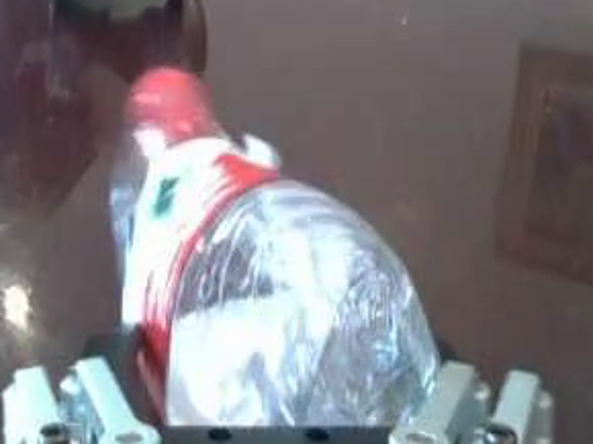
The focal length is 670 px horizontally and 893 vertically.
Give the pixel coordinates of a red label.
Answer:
(170, 262)

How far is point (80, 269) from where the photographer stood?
0.280 m

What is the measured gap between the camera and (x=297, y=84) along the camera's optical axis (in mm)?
375

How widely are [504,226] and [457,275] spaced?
3.5 cm

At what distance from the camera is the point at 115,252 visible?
0.287 metres

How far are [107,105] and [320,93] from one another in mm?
118

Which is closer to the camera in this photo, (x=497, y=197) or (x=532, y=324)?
(x=532, y=324)

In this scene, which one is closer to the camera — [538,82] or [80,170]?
[80,170]

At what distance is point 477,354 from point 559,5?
9.78 inches

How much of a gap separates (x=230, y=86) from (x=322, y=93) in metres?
0.052

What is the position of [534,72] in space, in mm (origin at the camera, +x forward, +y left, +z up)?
(384, -132, 64)

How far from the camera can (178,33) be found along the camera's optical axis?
0.412m

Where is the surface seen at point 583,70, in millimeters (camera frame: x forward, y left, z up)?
(383, -158, 64)

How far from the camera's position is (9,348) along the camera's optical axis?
0.831 feet

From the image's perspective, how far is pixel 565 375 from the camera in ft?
0.829

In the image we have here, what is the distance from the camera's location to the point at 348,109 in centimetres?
35.9

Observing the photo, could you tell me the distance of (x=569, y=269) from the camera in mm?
285
